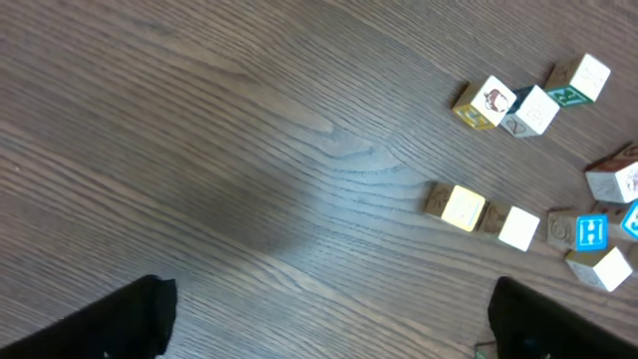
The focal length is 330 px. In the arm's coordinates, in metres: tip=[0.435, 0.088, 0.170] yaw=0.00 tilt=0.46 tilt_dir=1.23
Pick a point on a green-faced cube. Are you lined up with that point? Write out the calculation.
Green-faced cube: at (579, 76)
Spot straight below the gripper: (283, 214)
Gap right in the picture ≈ 0.246 m
Gap up in the picture ≈ 0.120 m
Picture right, in the arm's axes = (cos(yaw), sin(yaw)) = (cos(0.00), sin(0.00)) = (1.000, 0.000)
Picture up, in the arm's axes = (-sin(yaw), cos(yaw)) = (0.000, 1.000)
Move = gap right × picture right + gap up × picture up = 0.246 × (1.000, 0.000) + 0.120 × (0.000, 1.000) = (0.246, 0.120) m
Target = tip + move = (0.435, 0.088) + (0.246, 0.120) = (0.681, 0.208) m
Length of the move = √(0.246² + 0.120²) = 0.274 m
Lined up (within 0.02 m)? 0.274 ≥ 0.02, so no
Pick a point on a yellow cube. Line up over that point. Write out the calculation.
Yellow cube: at (455, 204)
Spot straight below the gripper: (283, 214)
Gap right in the picture ≈ 0.135 m
Gap up in the picture ≈ 0.011 m
Picture right, in the arm's axes = (cos(yaw), sin(yaw)) = (cos(0.00), sin(0.00)) = (1.000, 0.000)
Picture up, in the arm's axes = (-sin(yaw), cos(yaw)) = (0.000, 1.000)
Move = gap right × picture right + gap up × picture up = 0.135 × (1.000, 0.000) + 0.011 × (0.000, 1.000) = (0.135, 0.011) m
Target = tip + move = (0.435, 0.088) + (0.135, 0.011) = (0.570, 0.099) m
Length of the move = √(0.135² + 0.011²) = 0.135 m
Lined up before the move (within 0.02 m)? 0.135 ≥ 0.02, so no
